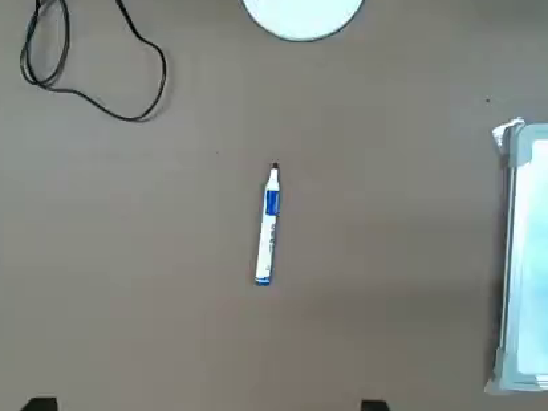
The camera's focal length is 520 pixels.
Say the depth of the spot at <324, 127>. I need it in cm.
58.1 cm.
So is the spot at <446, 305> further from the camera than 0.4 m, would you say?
Yes.
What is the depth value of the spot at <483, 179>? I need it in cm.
58.6 cm.
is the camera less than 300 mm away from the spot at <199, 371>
No.
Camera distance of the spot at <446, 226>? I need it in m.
0.587 m.
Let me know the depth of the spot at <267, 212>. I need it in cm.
57.2 cm.
